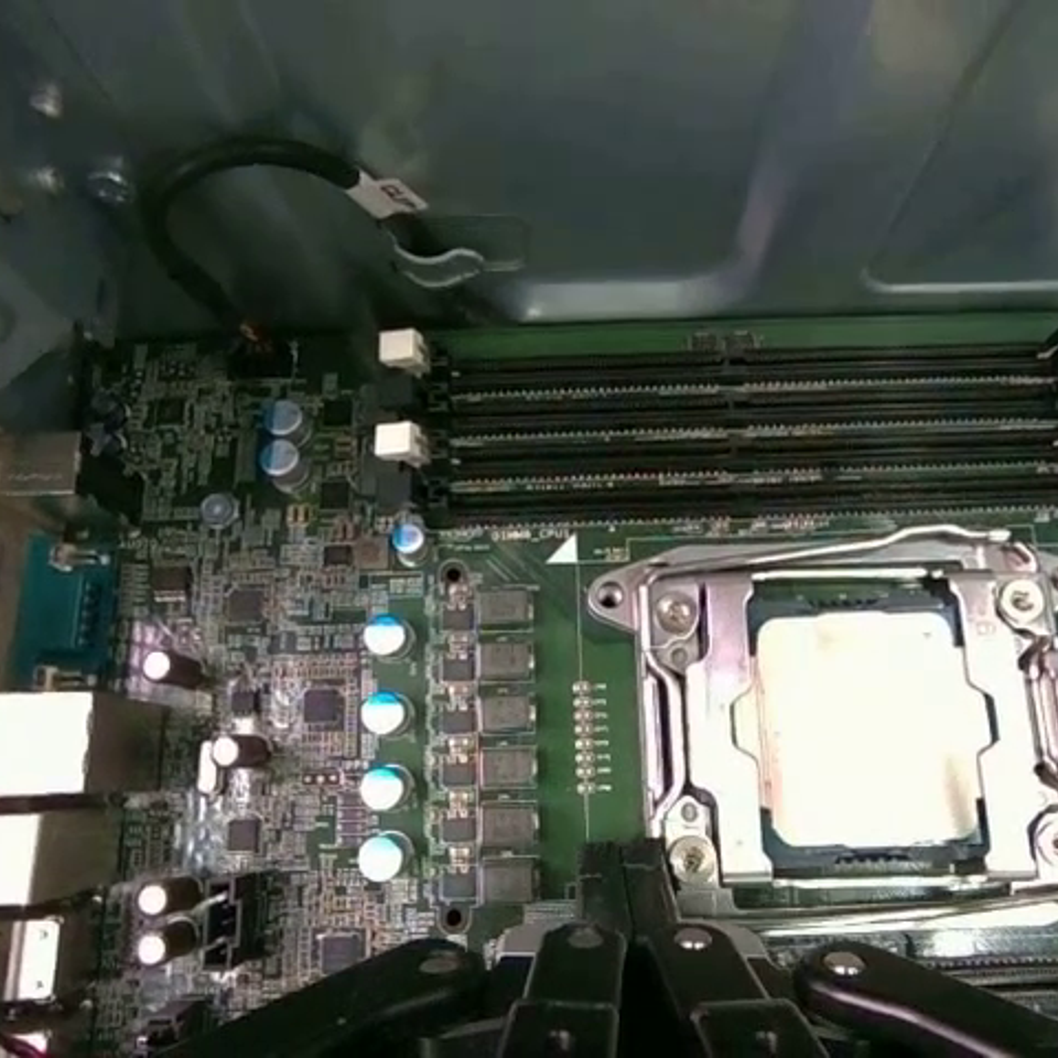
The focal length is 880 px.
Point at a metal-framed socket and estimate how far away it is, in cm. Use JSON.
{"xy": [675, 664], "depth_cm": 17.4}
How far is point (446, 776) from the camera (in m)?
0.17
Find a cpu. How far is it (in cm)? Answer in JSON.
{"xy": [856, 710], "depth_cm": 16.7}
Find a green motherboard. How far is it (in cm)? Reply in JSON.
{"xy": [530, 664], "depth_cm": 17.4}
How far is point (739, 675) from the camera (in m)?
0.17
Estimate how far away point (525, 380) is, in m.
0.19
